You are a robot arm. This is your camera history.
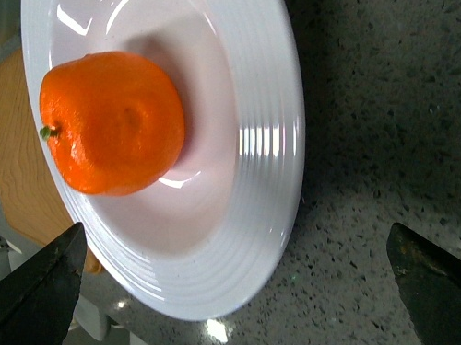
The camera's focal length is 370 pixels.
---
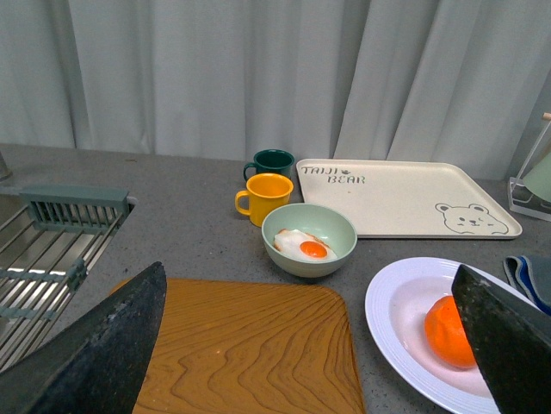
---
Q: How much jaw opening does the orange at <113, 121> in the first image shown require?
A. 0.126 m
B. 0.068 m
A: B.
